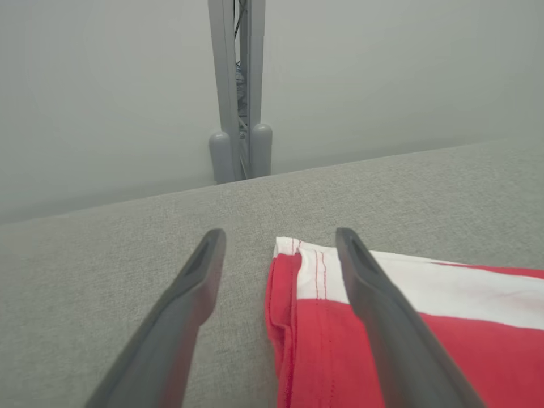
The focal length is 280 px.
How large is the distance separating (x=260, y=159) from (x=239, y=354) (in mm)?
431

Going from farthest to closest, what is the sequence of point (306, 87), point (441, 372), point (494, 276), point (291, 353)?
point (306, 87) → point (494, 276) → point (291, 353) → point (441, 372)

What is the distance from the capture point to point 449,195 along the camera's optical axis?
25.0cm

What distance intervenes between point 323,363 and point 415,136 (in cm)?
62.2

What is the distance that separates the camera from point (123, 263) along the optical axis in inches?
7.51

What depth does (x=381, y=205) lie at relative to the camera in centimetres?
23.5

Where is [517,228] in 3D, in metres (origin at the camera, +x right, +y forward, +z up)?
(0.207, 0.223, -0.021)

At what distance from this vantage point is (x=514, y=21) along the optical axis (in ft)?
1.48

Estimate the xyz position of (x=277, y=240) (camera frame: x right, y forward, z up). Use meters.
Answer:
(0.004, 0.198, -0.026)

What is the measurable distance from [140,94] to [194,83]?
0.248 ft

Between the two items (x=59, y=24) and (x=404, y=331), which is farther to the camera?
(x=59, y=24)

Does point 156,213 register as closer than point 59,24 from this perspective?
Yes

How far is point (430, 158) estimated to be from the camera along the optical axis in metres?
0.30

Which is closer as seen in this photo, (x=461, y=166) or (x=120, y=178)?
(x=461, y=166)

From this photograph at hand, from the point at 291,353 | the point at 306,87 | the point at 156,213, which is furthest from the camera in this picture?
the point at 306,87

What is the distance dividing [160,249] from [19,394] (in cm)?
10.0

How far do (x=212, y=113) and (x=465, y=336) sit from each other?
0.42 m

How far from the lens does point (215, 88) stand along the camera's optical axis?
1.354 feet

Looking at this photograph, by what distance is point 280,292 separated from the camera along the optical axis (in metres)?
0.17

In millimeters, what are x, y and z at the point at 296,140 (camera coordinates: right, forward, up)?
(47, 549, 124)

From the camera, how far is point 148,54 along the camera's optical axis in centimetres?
35.3

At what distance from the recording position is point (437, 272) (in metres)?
0.18

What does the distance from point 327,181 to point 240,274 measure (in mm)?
123
